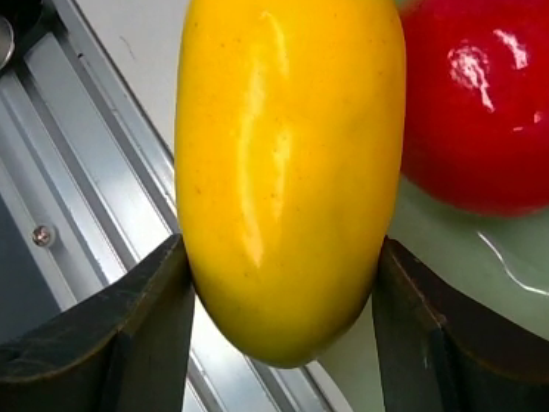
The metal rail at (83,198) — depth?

0.278 meters

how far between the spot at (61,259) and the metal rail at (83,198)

0.031 meters

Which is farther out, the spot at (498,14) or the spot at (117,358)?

the spot at (498,14)

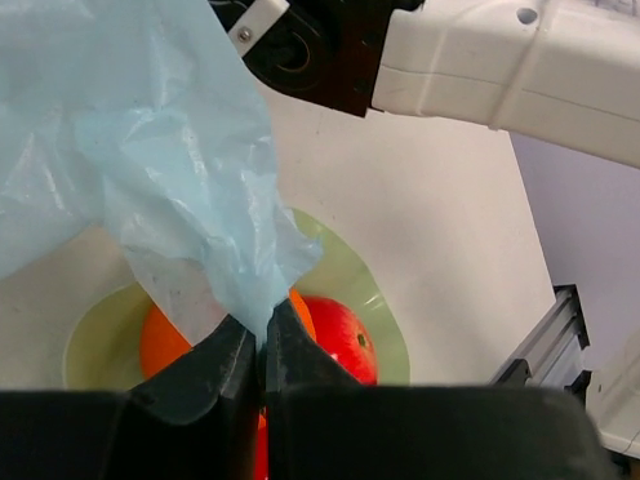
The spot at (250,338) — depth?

0.108 meters

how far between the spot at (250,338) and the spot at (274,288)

0.014 meters

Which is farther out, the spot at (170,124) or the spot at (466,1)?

the spot at (466,1)

